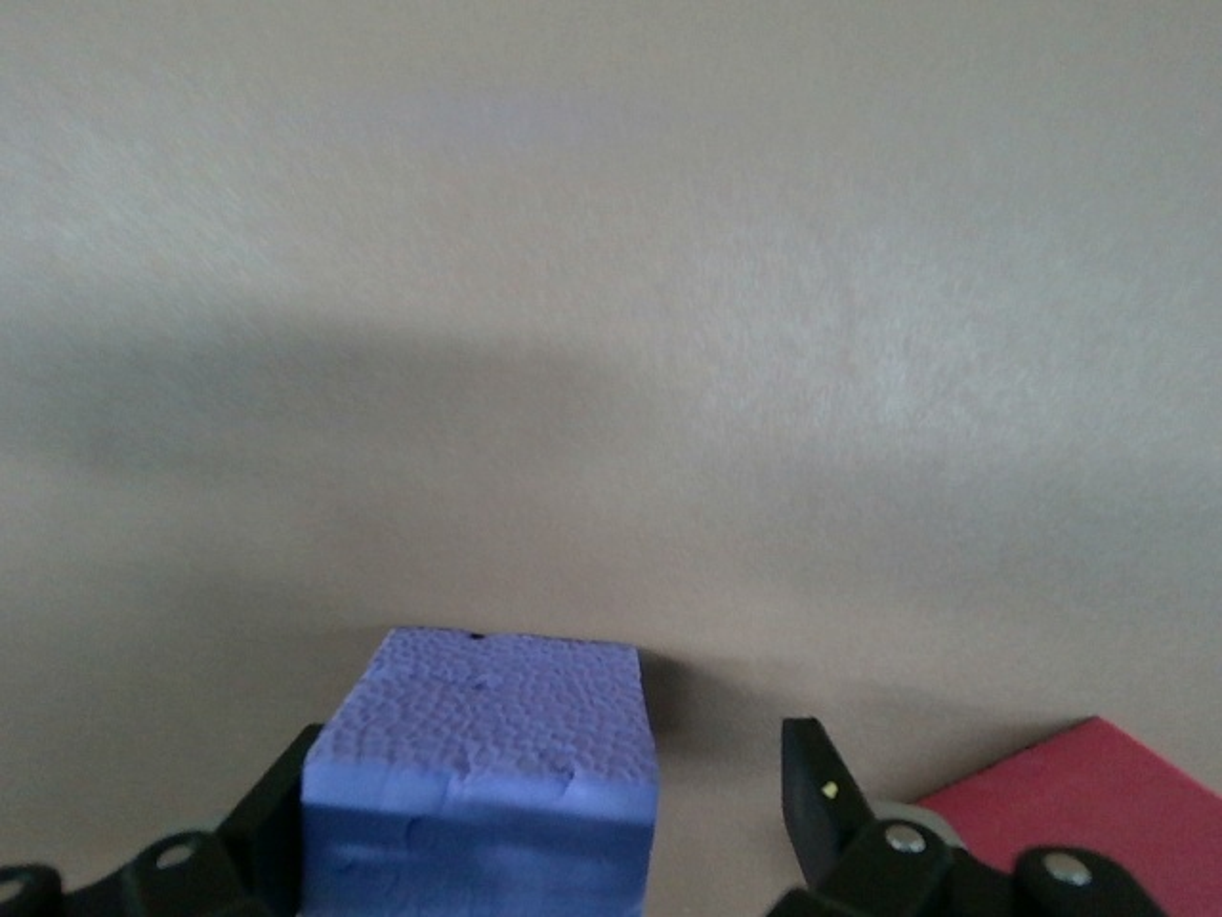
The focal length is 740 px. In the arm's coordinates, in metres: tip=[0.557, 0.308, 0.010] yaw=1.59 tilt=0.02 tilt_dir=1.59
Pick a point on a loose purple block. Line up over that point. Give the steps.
Loose purple block: pixel (480, 784)
Where the gripper would land: (566, 730)
Gap right in the picture ≈ -0.012 m
Gap up in the picture ≈ 0.014 m, ignoring height (the point only appears below the landing spot because of the viewpoint)
Picture right, in the arm's axes = (cos(yaw), sin(yaw)) = (cos(1.59), sin(1.59)) = (-0.019, 1.000)
Picture up, in the arm's axes = (-sin(yaw), cos(yaw)) = (-1.000, -0.019)
Move = gap right × picture right + gap up × picture up = -0.012 × (-0.019, 1.000) + 0.014 × (-1.000, -0.019) = (-0.014, -0.012) m
Target = tip + move = (0.557, 0.308) + (-0.014, -0.012) = (0.543, 0.296) m
Length of the move = √((-0.014)² + (-0.012)²) = 0.018 m
Lined up before the move (within 0.02 m)? 0.018 < 0.02, so yes
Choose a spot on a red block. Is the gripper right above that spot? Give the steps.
Red block: pixel (1089, 803)
Where the gripper would land: (566, 730)
Gap right in the picture ≈ 0.117 m
Gap up in the picture ≈ -0.018 m
Picture right, in the arm's axes = (cos(yaw), sin(yaw)) = (cos(1.59), sin(1.59)) = (-0.019, 1.000)
Picture up, in the arm's axes = (-sin(yaw), cos(yaw)) = (-1.000, -0.019)
Move = gap right × picture right + gap up × picture up = 0.117 × (-0.019, 1.000) + (-0.018) × (-1.000, -0.019) = (0.016, 0.117) m
Target = tip + move = (0.557, 0.308) + (0.016, 0.117) = (0.573, 0.425) m
Length of the move = √(0.016² + 0.117²) = 0.118 m
Lined up (within 0.02 m)? 0.118 ≥ 0.02, so no
